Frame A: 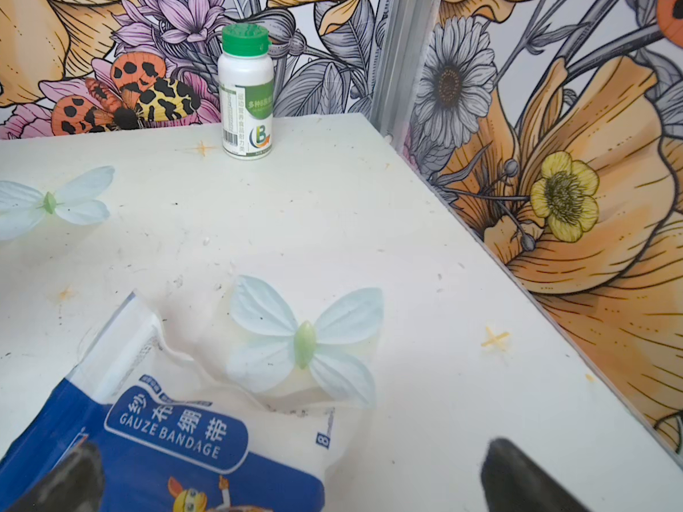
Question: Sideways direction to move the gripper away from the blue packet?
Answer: Right.

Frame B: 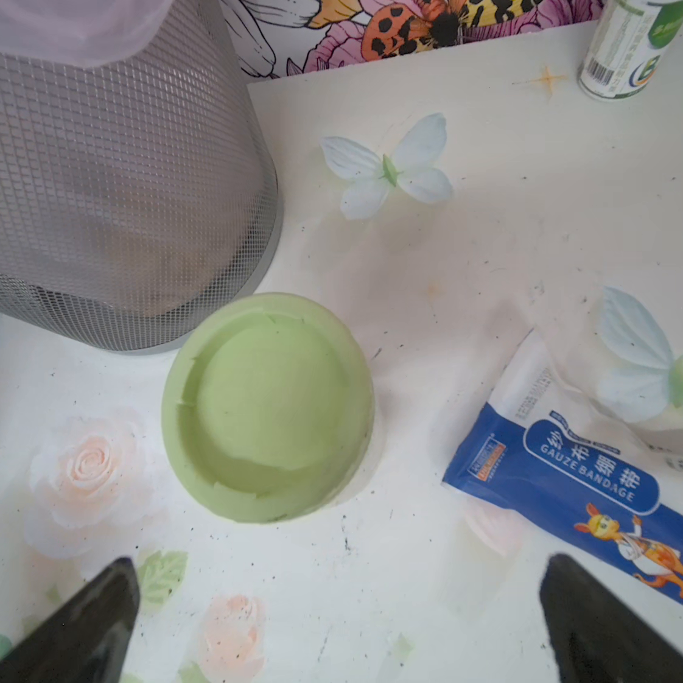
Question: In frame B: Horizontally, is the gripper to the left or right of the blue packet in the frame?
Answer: Left.

